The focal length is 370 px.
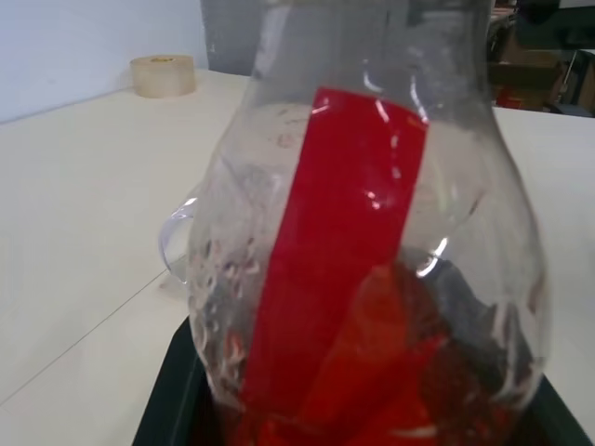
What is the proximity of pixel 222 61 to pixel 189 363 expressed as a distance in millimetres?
848

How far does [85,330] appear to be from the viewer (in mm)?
205

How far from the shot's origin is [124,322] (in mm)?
210

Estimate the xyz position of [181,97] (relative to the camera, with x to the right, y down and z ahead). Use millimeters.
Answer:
(-202, -223, 638)

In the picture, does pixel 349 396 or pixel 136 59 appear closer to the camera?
pixel 349 396

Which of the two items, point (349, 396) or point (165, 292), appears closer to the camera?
point (349, 396)

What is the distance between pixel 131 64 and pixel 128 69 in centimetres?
5.0

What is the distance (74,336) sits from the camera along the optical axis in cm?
20.1

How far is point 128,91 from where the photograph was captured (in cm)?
66.6

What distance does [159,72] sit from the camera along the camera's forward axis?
0.599 meters

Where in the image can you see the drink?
[372,372]

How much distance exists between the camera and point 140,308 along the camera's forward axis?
0.219 metres

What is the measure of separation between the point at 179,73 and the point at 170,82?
0.069ft

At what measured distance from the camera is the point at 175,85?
619 mm

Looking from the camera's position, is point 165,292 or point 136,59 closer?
point 165,292

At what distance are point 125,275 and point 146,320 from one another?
47 millimetres

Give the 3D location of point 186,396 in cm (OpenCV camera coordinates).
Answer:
(-1.8, 2.8, 6.0)

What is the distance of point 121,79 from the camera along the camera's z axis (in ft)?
2.129
